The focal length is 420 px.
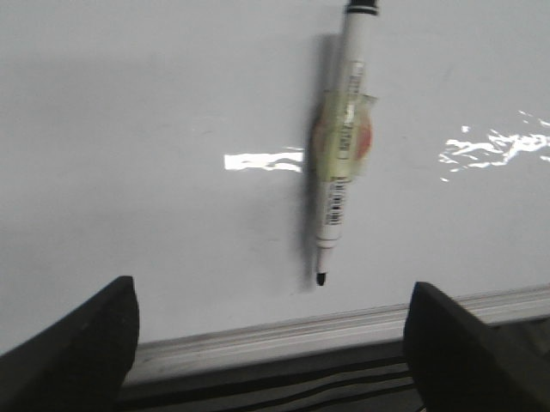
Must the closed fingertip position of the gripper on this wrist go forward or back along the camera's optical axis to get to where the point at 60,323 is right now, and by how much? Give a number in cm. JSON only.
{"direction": "back", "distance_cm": 3.2}

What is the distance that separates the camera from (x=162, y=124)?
0.207 metres

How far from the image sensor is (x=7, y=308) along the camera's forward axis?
0.206 metres

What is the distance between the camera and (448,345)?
92 mm

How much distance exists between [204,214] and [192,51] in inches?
3.16

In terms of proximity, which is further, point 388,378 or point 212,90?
point 388,378

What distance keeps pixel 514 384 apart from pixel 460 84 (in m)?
0.193

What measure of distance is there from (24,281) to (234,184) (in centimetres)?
11.0

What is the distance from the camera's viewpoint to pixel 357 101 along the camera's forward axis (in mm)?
197

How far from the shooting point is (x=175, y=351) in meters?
0.221

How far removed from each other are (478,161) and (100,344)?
218 millimetres

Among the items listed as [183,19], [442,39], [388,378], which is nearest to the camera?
[183,19]

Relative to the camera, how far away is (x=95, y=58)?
19.8 cm

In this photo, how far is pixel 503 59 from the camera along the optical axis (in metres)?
0.233

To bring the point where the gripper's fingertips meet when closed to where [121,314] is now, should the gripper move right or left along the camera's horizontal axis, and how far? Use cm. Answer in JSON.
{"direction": "left", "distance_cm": 3.4}

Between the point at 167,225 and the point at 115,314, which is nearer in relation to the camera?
the point at 115,314

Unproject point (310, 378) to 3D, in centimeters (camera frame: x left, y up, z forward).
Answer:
(-3.0, -16.1, 36.3)

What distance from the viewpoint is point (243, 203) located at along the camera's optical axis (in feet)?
0.720

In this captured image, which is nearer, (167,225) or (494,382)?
(494,382)

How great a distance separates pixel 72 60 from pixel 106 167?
51mm

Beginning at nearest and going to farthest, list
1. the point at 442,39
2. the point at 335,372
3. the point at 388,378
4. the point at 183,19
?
the point at 183,19 → the point at 442,39 → the point at 335,372 → the point at 388,378

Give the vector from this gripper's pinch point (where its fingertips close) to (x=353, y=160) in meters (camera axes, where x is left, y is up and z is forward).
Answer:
(-0.038, 0.047, 0.089)

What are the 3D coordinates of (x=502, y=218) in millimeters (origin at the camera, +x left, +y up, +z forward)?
(-131, -17, 247)

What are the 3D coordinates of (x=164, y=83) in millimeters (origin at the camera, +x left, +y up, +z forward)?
(53, 51, 205)

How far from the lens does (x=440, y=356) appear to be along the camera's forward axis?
0.311ft

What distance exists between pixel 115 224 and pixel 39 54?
0.085 meters

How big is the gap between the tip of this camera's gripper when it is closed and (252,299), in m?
0.115
